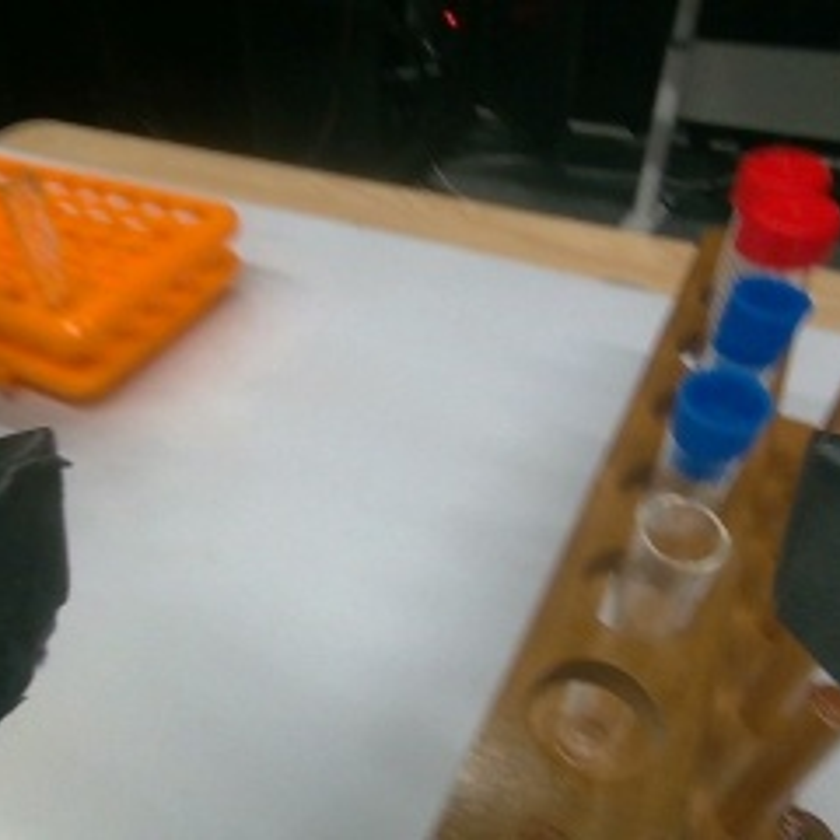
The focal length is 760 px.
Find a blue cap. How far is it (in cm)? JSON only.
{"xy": [768, 306], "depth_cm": 15.7}
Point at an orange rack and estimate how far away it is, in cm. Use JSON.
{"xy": [99, 260], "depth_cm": 34.9}
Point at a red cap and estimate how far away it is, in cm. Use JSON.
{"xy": [789, 218], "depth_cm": 17.1}
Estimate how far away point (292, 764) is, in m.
0.216
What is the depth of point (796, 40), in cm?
157.8
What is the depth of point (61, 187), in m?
0.418
